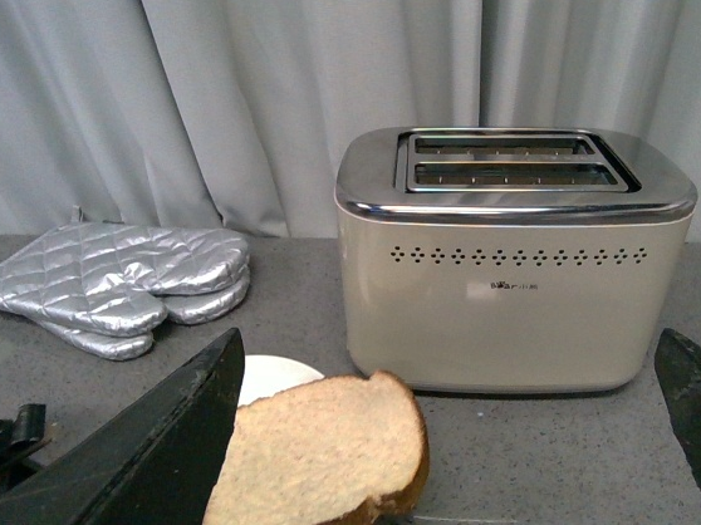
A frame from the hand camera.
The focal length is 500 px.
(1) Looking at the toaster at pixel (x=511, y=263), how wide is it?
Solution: The width across the toaster at pixel (x=511, y=263) works out to 23.5 centimetres.
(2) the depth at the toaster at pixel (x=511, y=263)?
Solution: Relative to the camera, the toaster at pixel (x=511, y=263) sits at a depth of 33.3 centimetres.
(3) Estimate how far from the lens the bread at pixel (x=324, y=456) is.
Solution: From where the picture was taken, the bread at pixel (x=324, y=456) is about 29.2 centimetres away.
